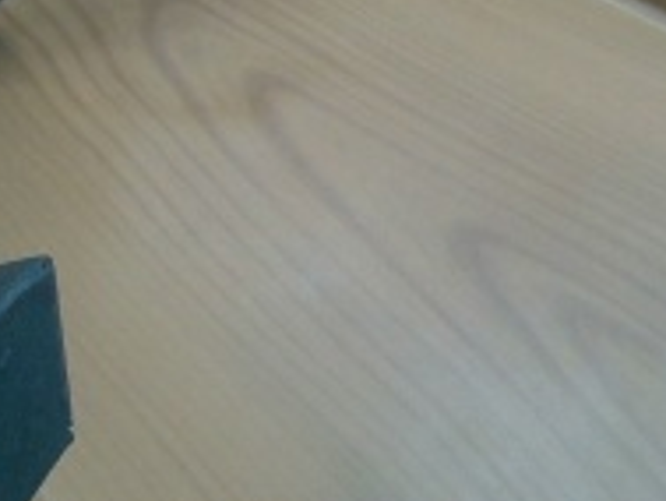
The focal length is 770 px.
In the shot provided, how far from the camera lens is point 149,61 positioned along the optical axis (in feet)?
0.953

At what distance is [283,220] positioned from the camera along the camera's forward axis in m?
0.241

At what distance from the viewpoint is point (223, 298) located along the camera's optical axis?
228mm

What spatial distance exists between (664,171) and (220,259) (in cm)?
13.8

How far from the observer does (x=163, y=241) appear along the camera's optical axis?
0.242 metres

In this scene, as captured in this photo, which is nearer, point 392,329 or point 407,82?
point 392,329

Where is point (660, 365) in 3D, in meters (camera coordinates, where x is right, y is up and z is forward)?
(0.086, -0.030, 0.198)

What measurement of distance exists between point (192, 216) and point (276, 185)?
1.14 inches

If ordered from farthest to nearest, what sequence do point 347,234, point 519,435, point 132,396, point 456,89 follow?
point 456,89, point 347,234, point 132,396, point 519,435

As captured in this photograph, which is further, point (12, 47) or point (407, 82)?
point (12, 47)

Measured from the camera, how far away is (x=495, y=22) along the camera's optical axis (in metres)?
0.276

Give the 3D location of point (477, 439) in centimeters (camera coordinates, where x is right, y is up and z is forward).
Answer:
(3.7, -4.8, 19.4)

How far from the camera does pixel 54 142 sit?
0.274m

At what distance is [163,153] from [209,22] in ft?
0.215

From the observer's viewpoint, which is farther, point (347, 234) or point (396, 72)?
point (396, 72)

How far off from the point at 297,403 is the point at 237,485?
0.026 m

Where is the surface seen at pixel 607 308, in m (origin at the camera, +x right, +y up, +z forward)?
(0.076, -0.016, 0.209)

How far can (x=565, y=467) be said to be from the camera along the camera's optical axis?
186 mm

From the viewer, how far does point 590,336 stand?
20.4cm

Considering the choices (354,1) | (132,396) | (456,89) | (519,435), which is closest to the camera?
(519,435)

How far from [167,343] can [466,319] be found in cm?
8.6

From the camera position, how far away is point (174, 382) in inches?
8.44

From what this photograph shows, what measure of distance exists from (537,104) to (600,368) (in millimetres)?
96
